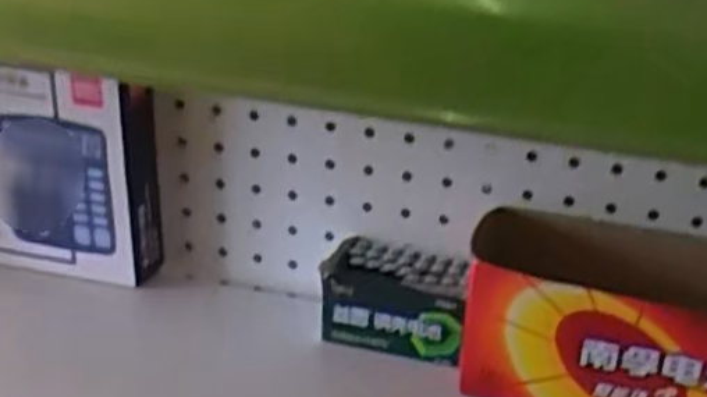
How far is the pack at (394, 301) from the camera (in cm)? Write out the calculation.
Opposite edges: (320, 280), (464, 308)
True span ≈ 9.2 cm
Apparent span = √((464 - 320)² + (308 - 280)²) = 147 px
Focal length ≈ 940 px
Depth = focal length · true span / apparent span = 940 · 9.2 / 147 = 58.8 cm
